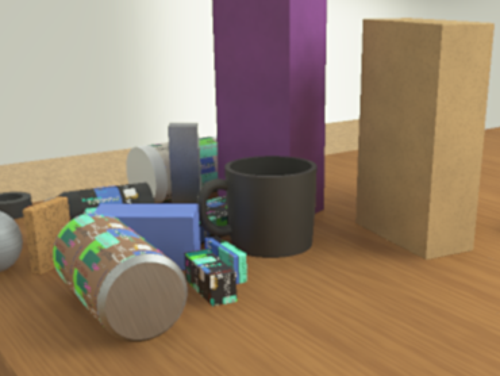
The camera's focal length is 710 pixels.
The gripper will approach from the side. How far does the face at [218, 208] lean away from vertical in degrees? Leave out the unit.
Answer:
89
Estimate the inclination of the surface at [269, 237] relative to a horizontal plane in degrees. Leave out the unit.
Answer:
86
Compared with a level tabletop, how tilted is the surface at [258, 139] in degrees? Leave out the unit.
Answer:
90
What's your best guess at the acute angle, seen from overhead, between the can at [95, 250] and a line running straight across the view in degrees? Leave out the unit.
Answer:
61
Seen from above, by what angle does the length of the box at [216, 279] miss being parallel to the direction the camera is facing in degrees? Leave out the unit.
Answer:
24
